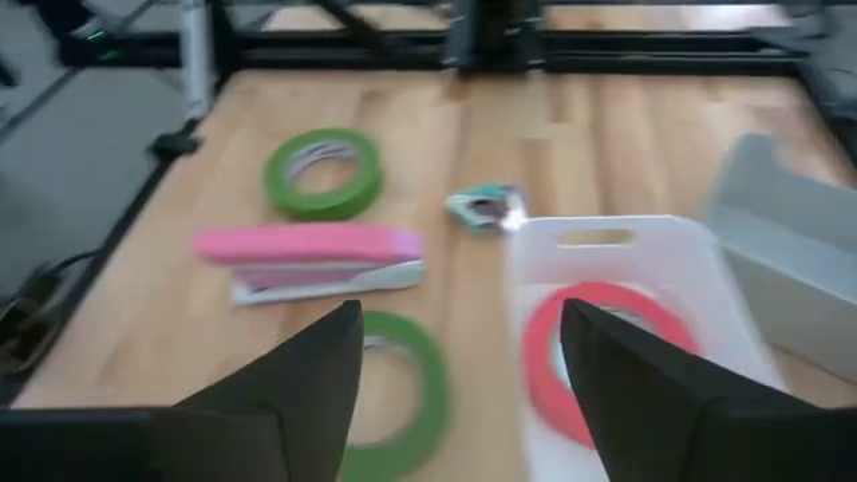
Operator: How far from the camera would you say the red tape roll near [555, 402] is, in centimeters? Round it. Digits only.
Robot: 29
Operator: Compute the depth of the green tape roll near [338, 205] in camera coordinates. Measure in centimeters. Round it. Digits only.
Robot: 41
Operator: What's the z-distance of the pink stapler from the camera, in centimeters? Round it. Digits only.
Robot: 33
